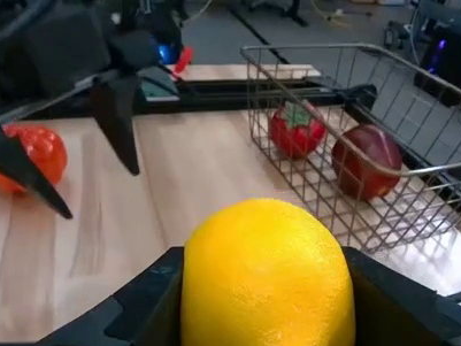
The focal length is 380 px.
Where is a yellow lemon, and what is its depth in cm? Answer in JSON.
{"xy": [266, 301], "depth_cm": 8.0}
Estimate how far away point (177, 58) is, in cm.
52.8
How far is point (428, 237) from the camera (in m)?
0.415
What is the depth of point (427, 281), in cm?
36.4
